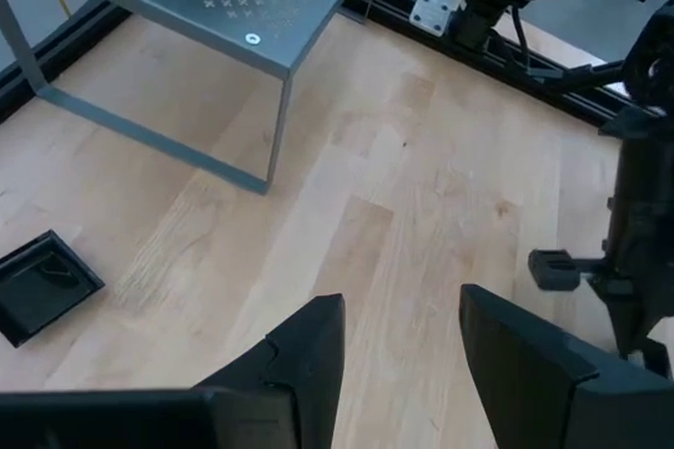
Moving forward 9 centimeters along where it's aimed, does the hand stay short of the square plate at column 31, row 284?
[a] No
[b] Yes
[b]
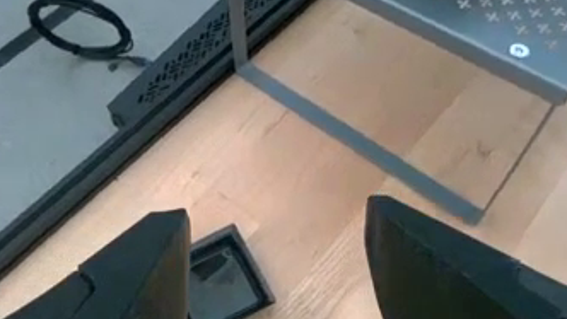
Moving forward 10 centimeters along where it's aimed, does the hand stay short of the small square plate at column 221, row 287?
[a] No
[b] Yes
[b]
